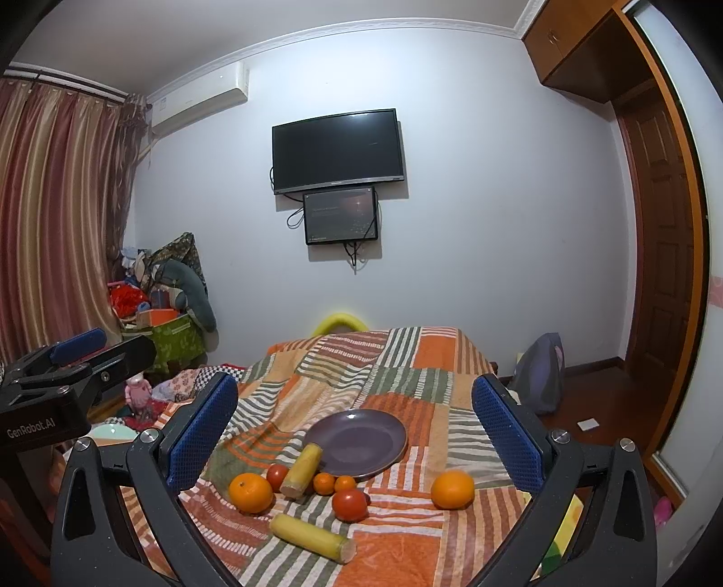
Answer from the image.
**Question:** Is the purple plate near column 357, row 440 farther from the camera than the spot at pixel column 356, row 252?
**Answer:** No.

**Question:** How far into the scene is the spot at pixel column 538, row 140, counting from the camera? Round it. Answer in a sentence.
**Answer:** In camera coordinates, the spot at pixel column 538, row 140 has a depth of 4 ft.

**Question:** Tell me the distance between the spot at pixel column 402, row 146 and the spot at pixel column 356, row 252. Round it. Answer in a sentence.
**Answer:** The vector from the spot at pixel column 402, row 146 to the spot at pixel column 356, row 252 has a length of 2 ft.

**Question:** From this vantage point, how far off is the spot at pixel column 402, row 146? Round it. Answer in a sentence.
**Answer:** The spot at pixel column 402, row 146 has a depth from the camera of 4 ft.

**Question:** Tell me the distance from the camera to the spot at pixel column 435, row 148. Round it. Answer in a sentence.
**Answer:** The camera sees the spot at pixel column 435, row 148 at a depth of 4 ft.

